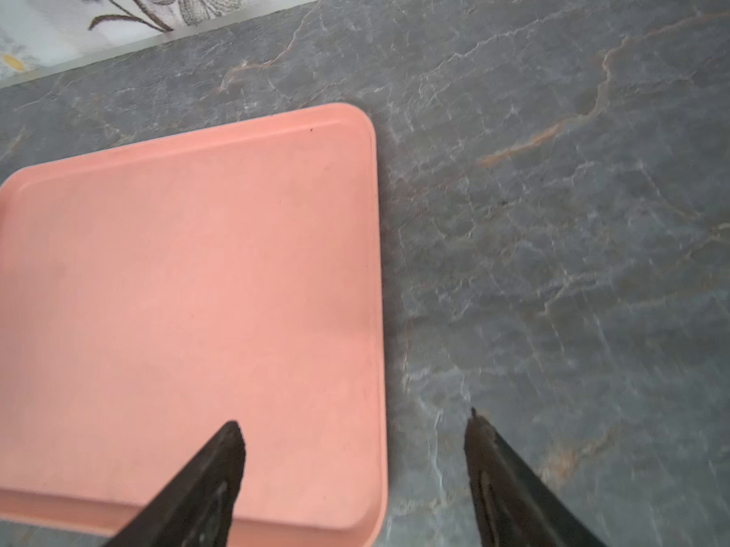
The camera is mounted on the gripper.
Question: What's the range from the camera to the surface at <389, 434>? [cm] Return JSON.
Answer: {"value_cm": 18.3}

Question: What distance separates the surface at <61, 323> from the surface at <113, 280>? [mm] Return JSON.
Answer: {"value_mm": 56}

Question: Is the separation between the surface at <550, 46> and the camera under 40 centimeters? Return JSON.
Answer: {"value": true}

